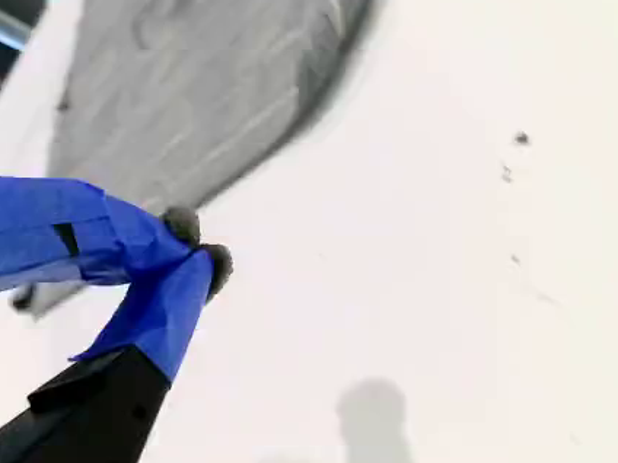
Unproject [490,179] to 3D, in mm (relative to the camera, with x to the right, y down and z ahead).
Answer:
(44, -13, 165)

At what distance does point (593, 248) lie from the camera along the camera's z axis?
141 mm

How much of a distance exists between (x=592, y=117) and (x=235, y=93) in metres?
0.161

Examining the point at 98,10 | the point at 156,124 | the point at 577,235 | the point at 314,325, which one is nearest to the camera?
the point at 577,235

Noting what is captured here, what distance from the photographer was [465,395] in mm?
153

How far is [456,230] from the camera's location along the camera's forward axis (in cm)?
16.8

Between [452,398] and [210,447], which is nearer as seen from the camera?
[452,398]

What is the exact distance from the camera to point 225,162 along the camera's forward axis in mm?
263

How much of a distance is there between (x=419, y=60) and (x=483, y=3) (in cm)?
2.4

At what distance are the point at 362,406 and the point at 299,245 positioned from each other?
2.31 inches

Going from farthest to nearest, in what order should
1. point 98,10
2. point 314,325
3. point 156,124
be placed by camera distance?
point 98,10
point 156,124
point 314,325

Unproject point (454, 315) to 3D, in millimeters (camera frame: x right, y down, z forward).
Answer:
(34, 20, 162)

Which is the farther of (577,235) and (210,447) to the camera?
(210,447)

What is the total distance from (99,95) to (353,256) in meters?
0.313

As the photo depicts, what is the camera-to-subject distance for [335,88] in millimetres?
225

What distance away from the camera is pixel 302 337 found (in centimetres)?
19.9

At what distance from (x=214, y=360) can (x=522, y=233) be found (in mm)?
118

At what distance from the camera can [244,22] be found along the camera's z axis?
0.293 meters

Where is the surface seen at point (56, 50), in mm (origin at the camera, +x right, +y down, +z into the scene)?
(-247, -177, 621)

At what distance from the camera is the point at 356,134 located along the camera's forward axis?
8.24 inches

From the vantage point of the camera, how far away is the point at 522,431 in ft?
0.463

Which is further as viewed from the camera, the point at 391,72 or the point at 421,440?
the point at 391,72

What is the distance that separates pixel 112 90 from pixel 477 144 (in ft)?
1.029
